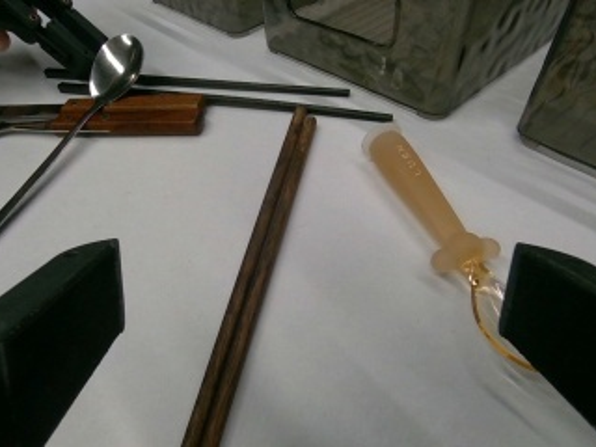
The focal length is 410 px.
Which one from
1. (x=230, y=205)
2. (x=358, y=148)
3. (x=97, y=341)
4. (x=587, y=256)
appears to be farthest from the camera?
(x=358, y=148)

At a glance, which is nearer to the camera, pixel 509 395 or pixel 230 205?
pixel 509 395

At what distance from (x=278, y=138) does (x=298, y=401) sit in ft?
0.46

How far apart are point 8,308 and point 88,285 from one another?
0.55 inches

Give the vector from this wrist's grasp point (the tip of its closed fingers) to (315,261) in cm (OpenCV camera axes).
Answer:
(0.6, 0.9, 5.6)

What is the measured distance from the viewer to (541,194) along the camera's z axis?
185mm

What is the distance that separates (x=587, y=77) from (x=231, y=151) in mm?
163

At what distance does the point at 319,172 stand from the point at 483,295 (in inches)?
3.68

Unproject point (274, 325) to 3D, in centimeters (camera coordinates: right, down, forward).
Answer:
(-0.9, 3.8, 15.1)

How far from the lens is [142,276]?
170 millimetres

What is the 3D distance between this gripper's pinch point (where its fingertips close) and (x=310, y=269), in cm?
5.5

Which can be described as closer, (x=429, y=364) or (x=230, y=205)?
(x=429, y=364)

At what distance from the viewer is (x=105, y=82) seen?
0.25 meters

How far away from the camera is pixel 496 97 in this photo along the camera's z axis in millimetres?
235

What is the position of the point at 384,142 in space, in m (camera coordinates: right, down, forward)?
(0.041, -0.039, 0.197)

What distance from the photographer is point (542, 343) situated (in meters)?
0.09

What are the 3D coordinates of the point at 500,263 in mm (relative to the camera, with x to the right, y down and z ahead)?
(79, 16, 164)

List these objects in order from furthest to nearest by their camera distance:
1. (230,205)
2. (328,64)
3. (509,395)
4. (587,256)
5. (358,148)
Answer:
1. (328,64)
2. (358,148)
3. (230,205)
4. (587,256)
5. (509,395)

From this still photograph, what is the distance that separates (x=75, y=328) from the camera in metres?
0.07

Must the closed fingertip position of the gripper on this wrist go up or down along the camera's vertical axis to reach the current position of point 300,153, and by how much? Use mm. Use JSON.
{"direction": "up", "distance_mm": 43}

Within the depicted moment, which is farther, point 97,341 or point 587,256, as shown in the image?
point 587,256

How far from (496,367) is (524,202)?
8.1 centimetres

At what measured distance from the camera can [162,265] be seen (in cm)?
17.3

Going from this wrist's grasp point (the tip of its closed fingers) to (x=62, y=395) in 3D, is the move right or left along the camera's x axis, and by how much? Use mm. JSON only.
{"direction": "left", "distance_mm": 39}

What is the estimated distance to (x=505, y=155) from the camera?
0.20m

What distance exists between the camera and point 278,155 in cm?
21.3

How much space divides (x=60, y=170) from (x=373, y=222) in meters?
0.18
